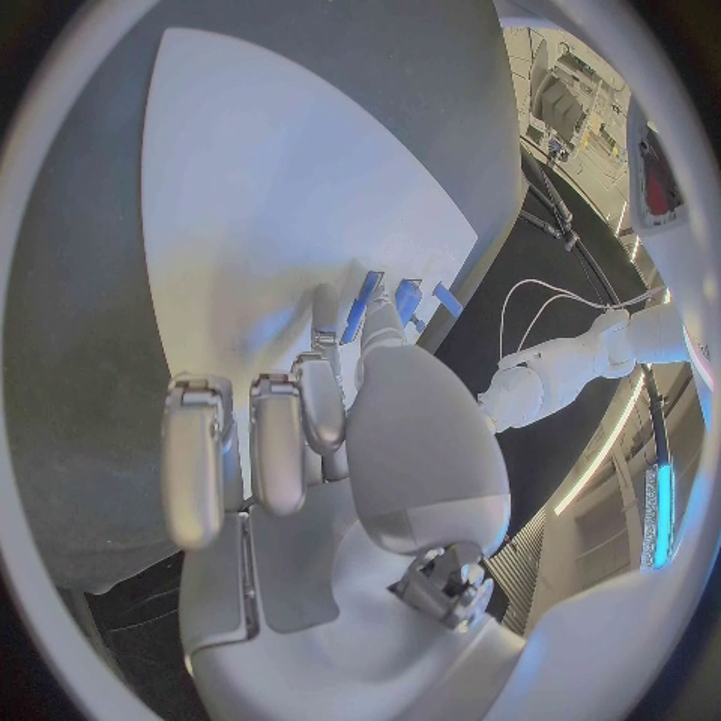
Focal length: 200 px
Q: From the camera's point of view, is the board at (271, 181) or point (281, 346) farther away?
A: Point (281, 346), it's more distant.
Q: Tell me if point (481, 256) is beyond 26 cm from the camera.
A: Yes
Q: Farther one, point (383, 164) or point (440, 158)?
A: Point (440, 158) is the more distant one.
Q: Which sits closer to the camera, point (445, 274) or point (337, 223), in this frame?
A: Point (337, 223), it seems.
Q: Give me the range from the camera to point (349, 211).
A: Depth: 9.7 cm.
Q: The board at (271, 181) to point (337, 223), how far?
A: Estimated: 4.2 cm.
